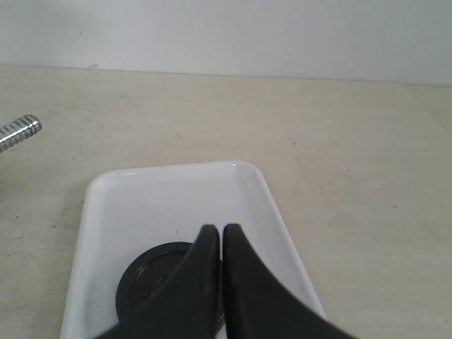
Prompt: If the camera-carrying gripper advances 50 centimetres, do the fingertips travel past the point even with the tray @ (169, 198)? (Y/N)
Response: Y

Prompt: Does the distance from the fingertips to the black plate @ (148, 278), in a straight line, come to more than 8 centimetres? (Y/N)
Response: Y

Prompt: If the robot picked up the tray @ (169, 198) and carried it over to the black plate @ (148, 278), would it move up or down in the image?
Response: down

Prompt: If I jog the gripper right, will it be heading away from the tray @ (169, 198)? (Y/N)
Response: Y

